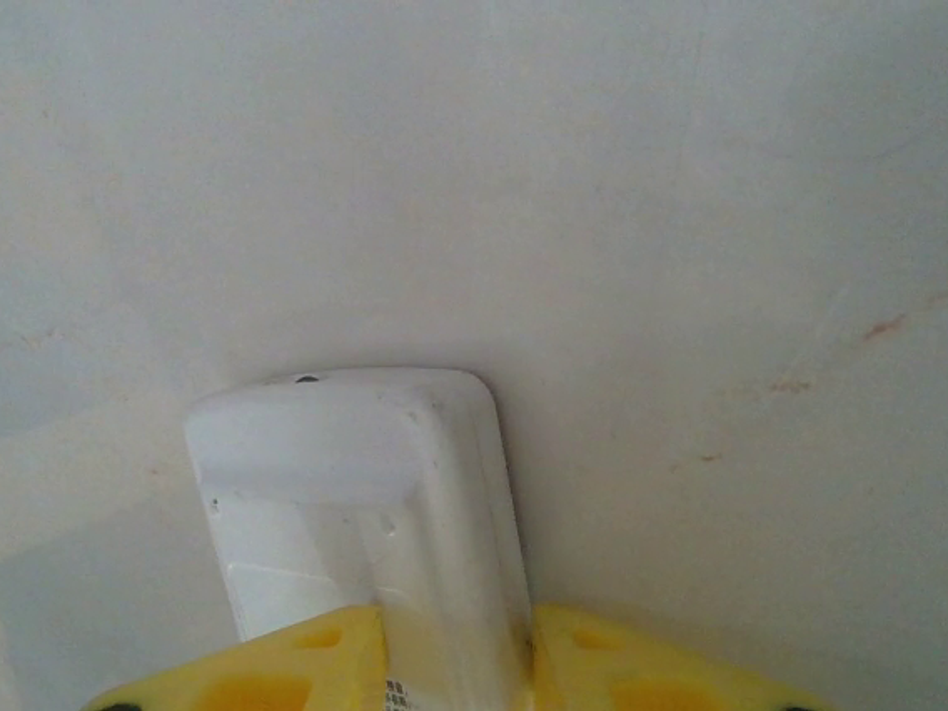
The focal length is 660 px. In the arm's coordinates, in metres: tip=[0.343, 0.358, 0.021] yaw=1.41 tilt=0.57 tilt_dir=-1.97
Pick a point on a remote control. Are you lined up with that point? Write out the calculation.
Remote control: pixel (361, 484)
Where the gripper would land: (458, 634)
Offset right in the picture ≈ -0.009 m
Offset up in the picture ≈ 0.025 m
Picture right, in the arm's axes = (cos(yaw), sin(yaw)) = (cos(1.41), sin(1.41)) = (0.160, 0.987)
Picture up, in the arm's axes = (-sin(yaw), cos(yaw)) = (-0.987, 0.160)
Move = offset right × picture right + offset up × picture up = -0.009 × (0.160, 0.987) + 0.025 × (-0.987, 0.160) = (-0.026, -0.005) m
New position = tip + move = (0.343, 0.358) + (-0.026, -0.005) = (0.317, 0.353) m
Distance to move = √((-0.026)² + (-0.005)²) = 0.026 m
Lined up (within 0.02 m)? 0.026 ≥ 0.02, so no
